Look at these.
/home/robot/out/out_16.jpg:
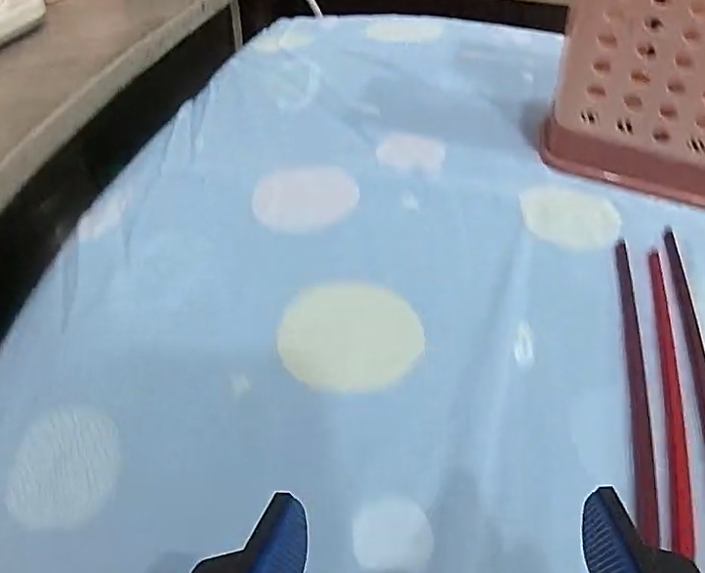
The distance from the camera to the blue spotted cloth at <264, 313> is 9.0 inches.
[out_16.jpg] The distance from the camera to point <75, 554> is 6.3 inches.
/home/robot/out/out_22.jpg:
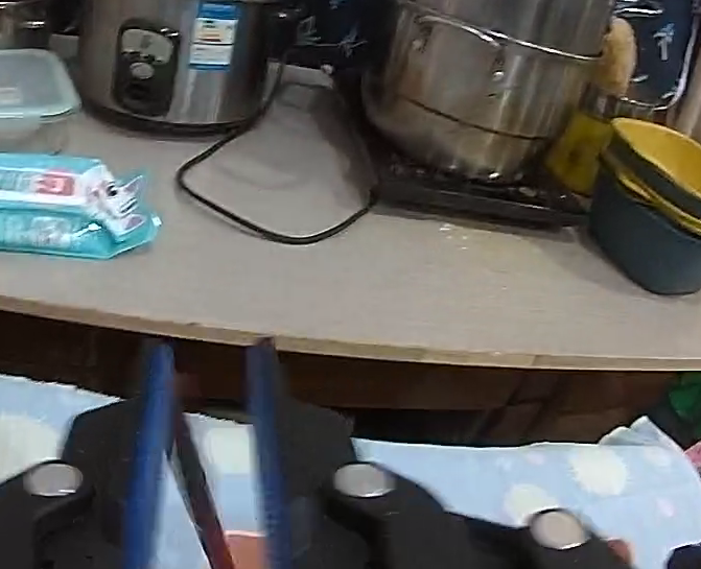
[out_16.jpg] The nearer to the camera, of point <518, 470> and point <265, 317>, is point <518, 470>.
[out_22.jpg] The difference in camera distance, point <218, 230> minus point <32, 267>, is 4.6 inches.
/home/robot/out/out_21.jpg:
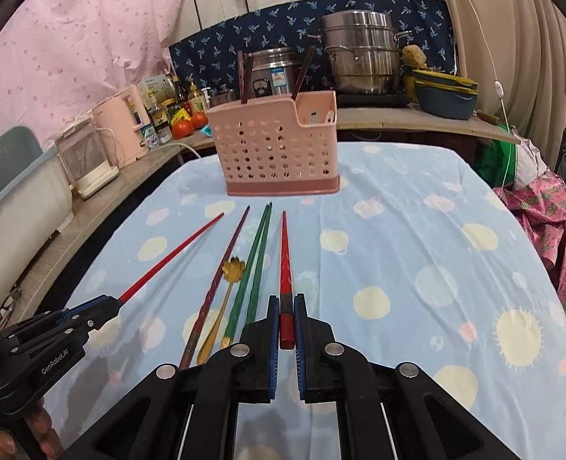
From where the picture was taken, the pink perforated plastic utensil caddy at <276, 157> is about 13.1 inches away.
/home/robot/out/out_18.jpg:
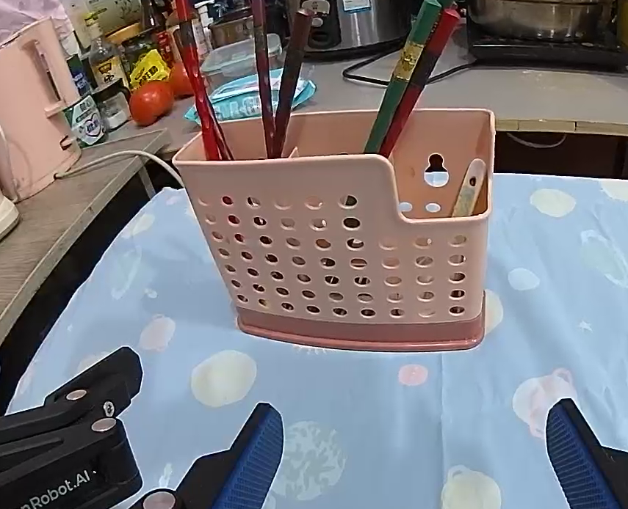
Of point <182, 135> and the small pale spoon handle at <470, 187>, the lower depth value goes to the small pale spoon handle at <470, 187>.
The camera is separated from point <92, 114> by 30.0 inches.
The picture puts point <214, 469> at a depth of 3.5 inches.
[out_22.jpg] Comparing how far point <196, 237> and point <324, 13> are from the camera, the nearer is point <196, 237>.
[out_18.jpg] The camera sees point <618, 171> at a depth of 23.7 inches.
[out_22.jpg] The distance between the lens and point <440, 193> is 27.6 inches.
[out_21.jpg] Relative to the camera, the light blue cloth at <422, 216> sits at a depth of 10.7 inches.
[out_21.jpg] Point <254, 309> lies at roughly 8.3 inches from the camera.
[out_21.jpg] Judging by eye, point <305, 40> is 34.2 inches from the camera.
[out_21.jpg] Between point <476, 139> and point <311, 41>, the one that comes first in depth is point <476, 139>.
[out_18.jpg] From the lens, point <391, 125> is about 8.1 inches away.
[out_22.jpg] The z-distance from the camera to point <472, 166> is 28.0 inches.
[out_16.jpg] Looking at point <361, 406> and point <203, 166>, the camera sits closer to point <361, 406>.
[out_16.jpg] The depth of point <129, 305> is 9.3 inches.
